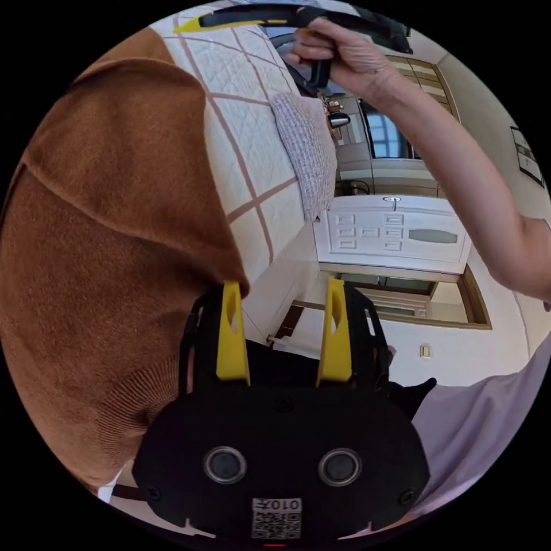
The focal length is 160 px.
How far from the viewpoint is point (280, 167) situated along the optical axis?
0.924ft

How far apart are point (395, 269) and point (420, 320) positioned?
98.6 centimetres

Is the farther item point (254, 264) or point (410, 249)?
point (410, 249)

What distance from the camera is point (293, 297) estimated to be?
1.914m

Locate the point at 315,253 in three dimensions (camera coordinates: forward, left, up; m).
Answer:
(2.362, -0.579, 0.403)

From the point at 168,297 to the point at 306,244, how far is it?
6.665ft

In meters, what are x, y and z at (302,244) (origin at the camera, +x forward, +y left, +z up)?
(1.948, -0.307, 0.444)

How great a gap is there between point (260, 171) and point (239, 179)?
5.6cm

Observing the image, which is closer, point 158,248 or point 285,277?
point 158,248

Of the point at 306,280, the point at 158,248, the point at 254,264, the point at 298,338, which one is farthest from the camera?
the point at 306,280

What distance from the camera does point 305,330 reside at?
161.5 centimetres

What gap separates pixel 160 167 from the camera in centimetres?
10.1

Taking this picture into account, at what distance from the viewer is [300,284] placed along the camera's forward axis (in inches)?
79.78

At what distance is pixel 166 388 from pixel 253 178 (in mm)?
317

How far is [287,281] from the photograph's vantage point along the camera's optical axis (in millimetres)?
1747

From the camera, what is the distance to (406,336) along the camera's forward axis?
3.730ft

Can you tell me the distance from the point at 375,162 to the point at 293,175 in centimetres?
376.8

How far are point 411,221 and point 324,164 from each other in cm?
187.5

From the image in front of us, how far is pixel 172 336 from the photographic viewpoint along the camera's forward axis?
0.468 feet

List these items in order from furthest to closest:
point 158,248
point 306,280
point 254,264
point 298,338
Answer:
point 306,280
point 298,338
point 254,264
point 158,248

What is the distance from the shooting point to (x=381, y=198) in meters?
1.490

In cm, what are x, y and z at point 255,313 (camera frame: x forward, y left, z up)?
(136.8, 19.0, -28.0)

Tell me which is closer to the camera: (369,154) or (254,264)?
(254,264)
